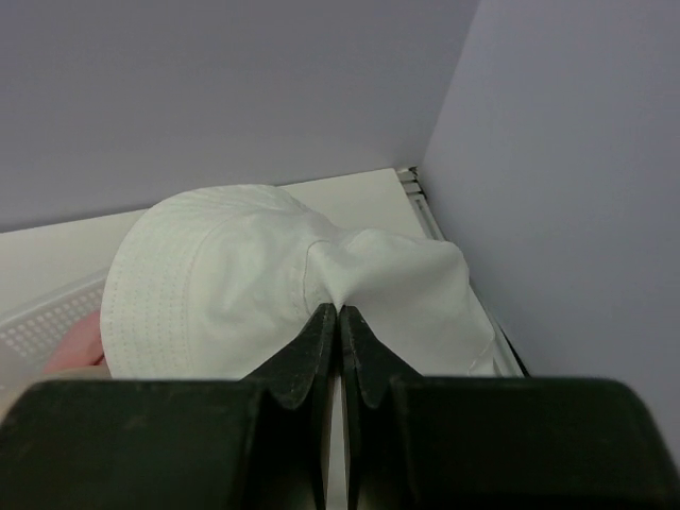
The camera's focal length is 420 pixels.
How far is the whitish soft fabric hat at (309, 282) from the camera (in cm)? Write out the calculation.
True size ≈ 16.1 cm
Edge pixels: (106, 282), (468, 282)
Size in pixels = 468 - 106 = 362 px
Depth = focal length · true size / size in pixels = 420 · 16.1 / 362 = 18.7 cm
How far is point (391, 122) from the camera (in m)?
0.707
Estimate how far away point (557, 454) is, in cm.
3.0
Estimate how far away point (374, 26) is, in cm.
54.9
